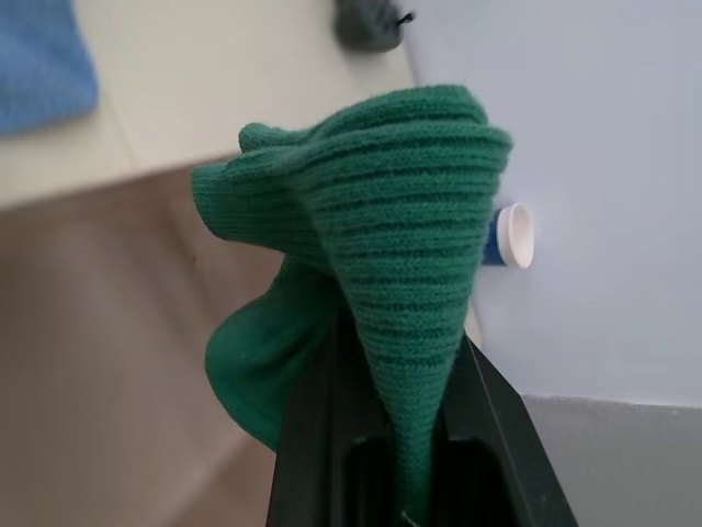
Compute the depth of the green sock seen at (373, 243) in camera coordinates. I need it in millimeters. Just the number.

57

What's the spatial distance between the green sock seen at (373, 243) and the spot at pixel (237, 188)? I need it in millimeters. Just the number.

45

Is the spot at pixel (237, 188) or the spot at pixel (97, 120) the nearer one?

spot at pixel (237, 188)

Compared with the spot at pixel (196, 479), is the spot at pixel (349, 178) farther from the camera? True or false?

False

Measure the straight-line distance from the spot at pixel (75, 133) to the spot at pixel (196, 479). I need it in millimeters. Just the number.

186

Depth reading at the spot at pixel (75, 133)? I need it in millimeters. Just the number.

197

